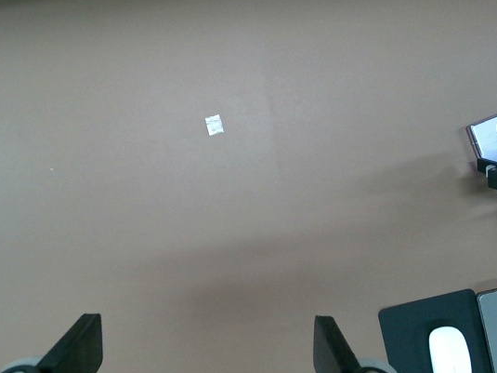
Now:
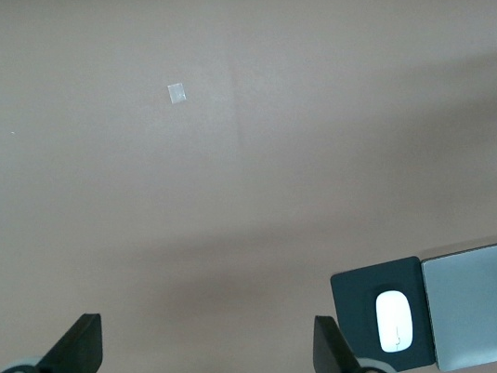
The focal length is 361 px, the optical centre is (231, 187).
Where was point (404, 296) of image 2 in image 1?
[460, 332]
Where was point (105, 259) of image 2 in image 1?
[143, 296]
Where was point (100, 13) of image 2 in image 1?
[137, 48]
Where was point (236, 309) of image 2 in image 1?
[279, 346]
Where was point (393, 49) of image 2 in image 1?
[437, 73]
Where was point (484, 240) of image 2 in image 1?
out of view
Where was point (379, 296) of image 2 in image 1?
[432, 332]
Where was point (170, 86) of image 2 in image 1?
[207, 119]
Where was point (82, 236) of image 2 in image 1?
[120, 272]
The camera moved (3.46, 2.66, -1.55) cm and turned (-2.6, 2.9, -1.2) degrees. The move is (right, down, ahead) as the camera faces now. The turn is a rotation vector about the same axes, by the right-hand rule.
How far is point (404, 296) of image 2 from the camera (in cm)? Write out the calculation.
In image 1: (460, 332)
Lens distortion: small
With the camera's turn undone = (460, 332) rotated by (2.6, -2.9, 1.2) degrees = (429, 314)
Disparity in x = 429 - 404 = 25 px
Pixels from centre = 429 - 231 = 198 px
Depth = (focal length · move right - pixels from centre · move ahead) / disparity = (361 · 3.46 - 198 · (-1.55)) / 25 = (1249.06 - (-306.9)) / 25 = 1555.96 / 25 = 62.2 cm
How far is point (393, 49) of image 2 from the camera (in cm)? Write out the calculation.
In image 1: (437, 73)
Lens distortion: small
With the camera's turn undone = (437, 73) rotated by (2.6, -2.9, 1.2) degrees = (419, 62)
Disparity in x = 419 - 393 = 26 px
Pixels from centre = 419 - 231 = 188 px
Depth = (focal length · move right - pixels from centre · move ahead) / disparity = (361 · 3.46 - 188 · (-1.55)) / 26 = (1249.06 - (-291.4)) / 26 = 1540.46 / 26 = 59.2 cm
